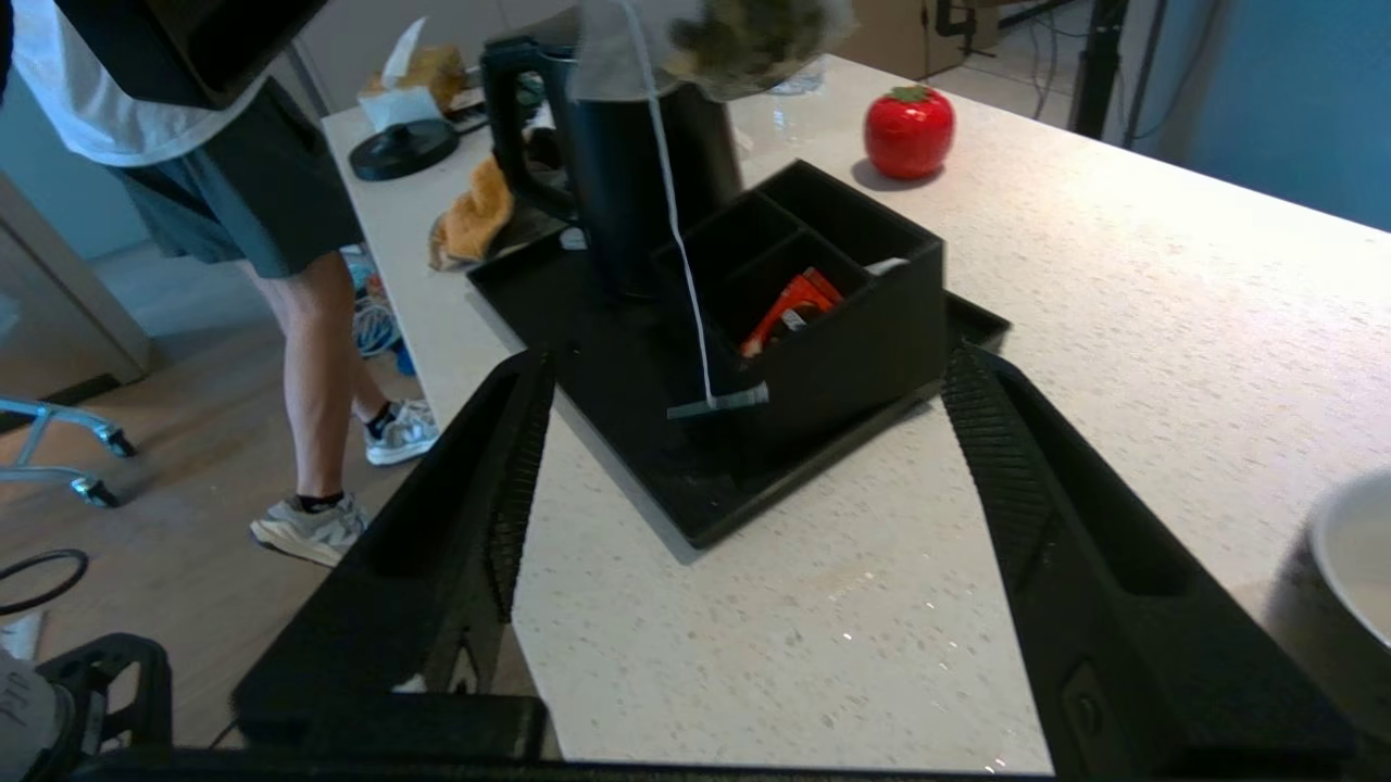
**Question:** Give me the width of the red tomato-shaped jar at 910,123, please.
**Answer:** 7cm.

